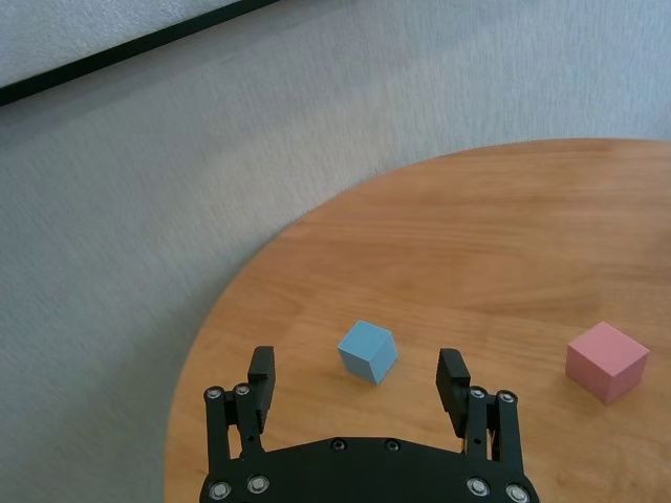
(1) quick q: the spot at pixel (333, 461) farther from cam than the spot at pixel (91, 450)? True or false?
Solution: false
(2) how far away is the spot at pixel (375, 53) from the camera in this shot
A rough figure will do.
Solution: 20 inches
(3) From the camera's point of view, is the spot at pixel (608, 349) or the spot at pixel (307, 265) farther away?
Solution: the spot at pixel (307, 265)
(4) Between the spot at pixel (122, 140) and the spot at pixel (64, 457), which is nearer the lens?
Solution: the spot at pixel (122, 140)
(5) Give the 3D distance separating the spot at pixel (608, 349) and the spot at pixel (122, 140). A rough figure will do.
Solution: 17 inches
